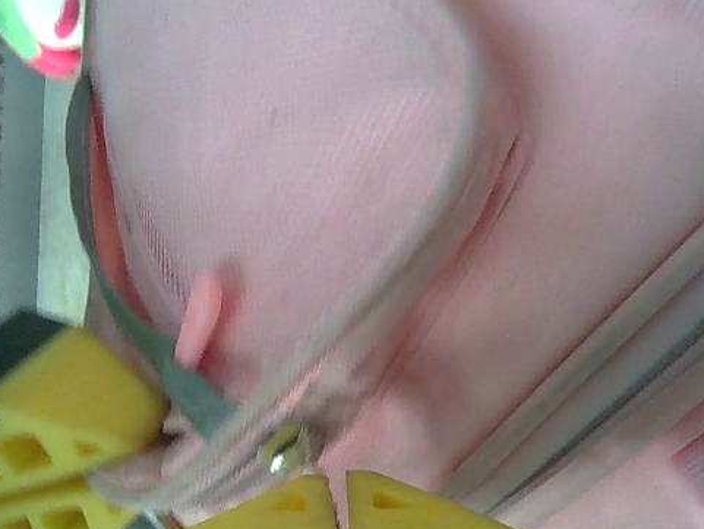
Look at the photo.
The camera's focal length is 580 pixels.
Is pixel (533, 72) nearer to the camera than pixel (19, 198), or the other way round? Pixel (533, 72)
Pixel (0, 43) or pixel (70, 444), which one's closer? Pixel (70, 444)
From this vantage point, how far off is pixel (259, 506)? 3.0 inches
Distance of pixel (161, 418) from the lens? 5.6 inches
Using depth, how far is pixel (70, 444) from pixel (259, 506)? 3.0 inches
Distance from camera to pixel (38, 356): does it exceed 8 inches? No
